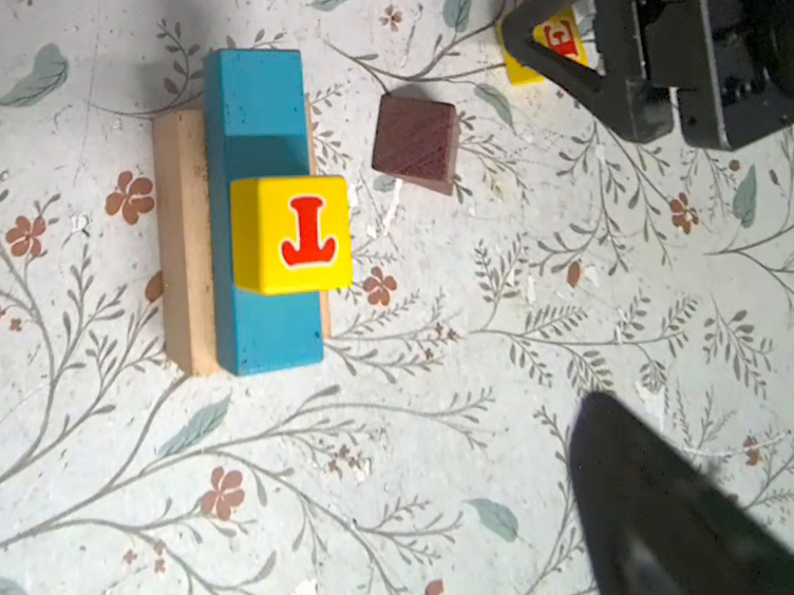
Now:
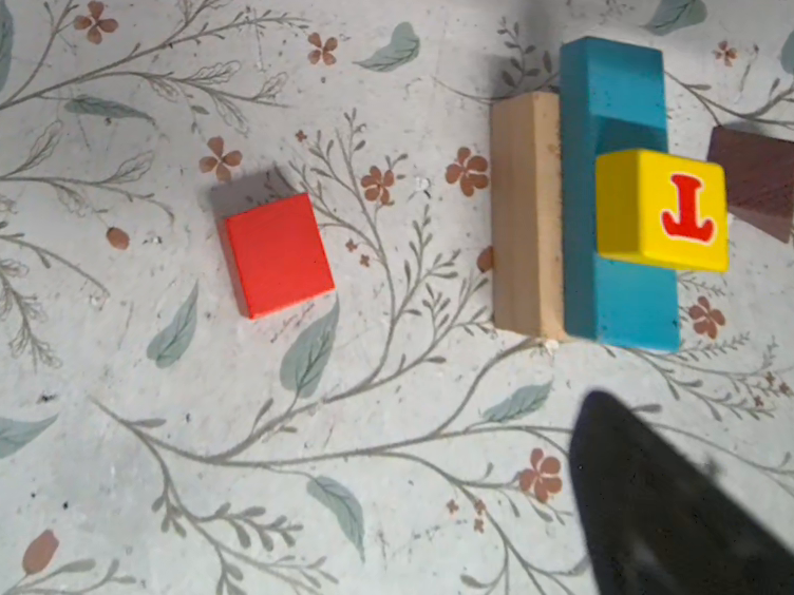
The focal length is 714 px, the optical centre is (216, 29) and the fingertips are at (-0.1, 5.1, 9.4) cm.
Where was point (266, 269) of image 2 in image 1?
out of view
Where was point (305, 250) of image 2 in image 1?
out of view
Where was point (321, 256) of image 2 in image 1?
out of view
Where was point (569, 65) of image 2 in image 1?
[210, 80]
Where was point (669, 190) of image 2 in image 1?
[289, 217]
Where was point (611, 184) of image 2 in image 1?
[240, 213]
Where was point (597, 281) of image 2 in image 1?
[237, 314]
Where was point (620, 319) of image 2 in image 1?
[259, 348]
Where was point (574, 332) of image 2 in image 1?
[224, 366]
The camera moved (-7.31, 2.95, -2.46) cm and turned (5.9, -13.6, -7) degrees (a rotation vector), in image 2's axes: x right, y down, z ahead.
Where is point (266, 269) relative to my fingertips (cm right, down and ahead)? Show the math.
Match in image 1: out of view, so can't triangulate
Depth by eye ~ 22.7 cm
Right of the camera ~ 1.6 cm
Down from the camera ~ 7.1 cm
From the fingertips = (right, down, depth) - fingertips = (1.6, 7.1, 22.7) - (-0.1, 5.1, 9.4) = (1.7, 2.0, 13.3) cm
Would the fingertips close on that exact spot? no
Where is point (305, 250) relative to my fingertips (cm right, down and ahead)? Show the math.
Match in image 1: out of view, so can't triangulate
Depth by eye ~ 23.0 cm
Right of the camera ~ 2.9 cm
Down from the camera ~ 6.7 cm
From the fingertips = (right, down, depth) - fingertips = (2.9, 6.7, 23.0) - (-0.1, 5.1, 9.4) = (3.0, 1.6, 13.6) cm
Would the fingertips close on that exact spot? no
